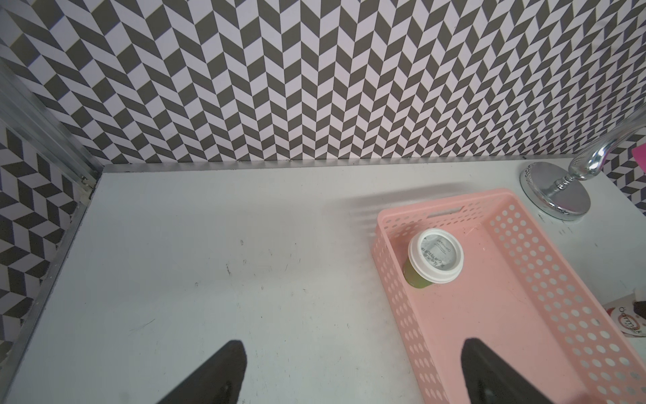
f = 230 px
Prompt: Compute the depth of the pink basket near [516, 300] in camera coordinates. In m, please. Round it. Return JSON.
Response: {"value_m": 0.37}

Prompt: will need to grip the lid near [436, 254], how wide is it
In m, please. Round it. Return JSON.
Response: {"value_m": 0.07}

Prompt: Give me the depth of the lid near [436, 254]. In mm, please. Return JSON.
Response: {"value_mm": 310}

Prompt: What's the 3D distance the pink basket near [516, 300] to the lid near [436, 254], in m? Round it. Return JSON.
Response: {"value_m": 0.19}

